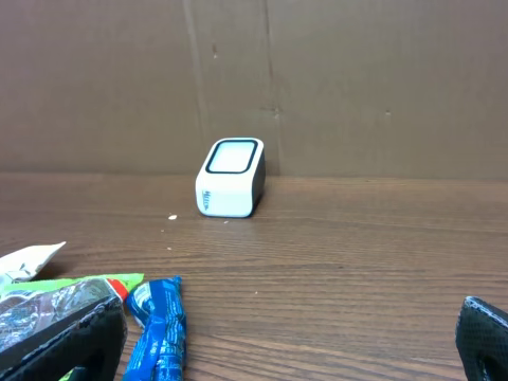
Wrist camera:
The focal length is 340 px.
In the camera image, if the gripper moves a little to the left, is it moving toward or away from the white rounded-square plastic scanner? toward
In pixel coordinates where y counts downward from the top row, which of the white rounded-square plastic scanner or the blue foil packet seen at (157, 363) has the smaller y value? the white rounded-square plastic scanner
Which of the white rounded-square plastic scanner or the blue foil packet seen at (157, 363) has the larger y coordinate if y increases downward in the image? the blue foil packet
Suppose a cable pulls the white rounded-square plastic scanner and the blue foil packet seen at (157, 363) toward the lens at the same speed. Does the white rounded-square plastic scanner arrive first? no
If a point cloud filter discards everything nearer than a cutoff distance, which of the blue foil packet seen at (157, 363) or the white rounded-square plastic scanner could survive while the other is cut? the white rounded-square plastic scanner
